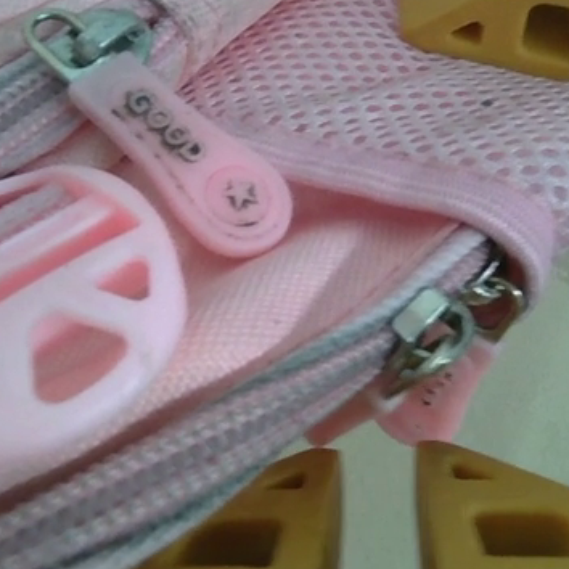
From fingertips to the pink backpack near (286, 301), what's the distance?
4.2 cm
